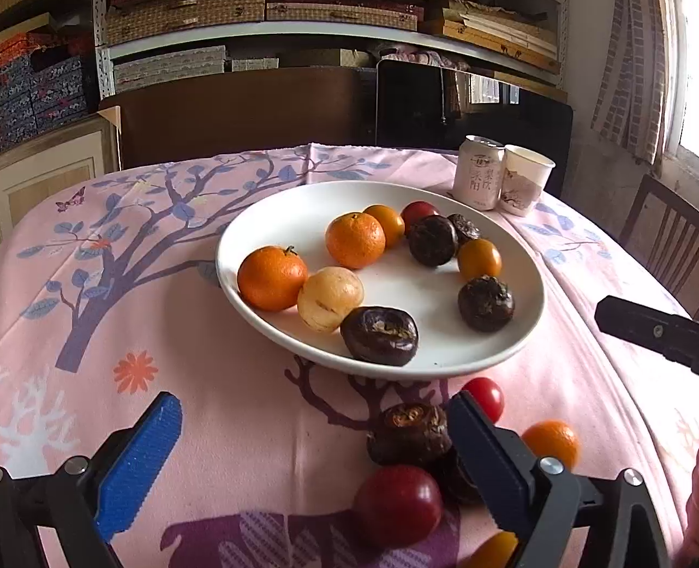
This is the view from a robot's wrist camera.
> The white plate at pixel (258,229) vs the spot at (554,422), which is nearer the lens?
The spot at (554,422)
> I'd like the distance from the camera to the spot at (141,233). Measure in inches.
11.9 in
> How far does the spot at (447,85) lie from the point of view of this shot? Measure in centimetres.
98.8 cm
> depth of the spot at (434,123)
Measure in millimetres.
1061 mm
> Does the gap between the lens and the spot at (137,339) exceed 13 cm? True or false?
True
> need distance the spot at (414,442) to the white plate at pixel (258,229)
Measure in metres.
0.214 m
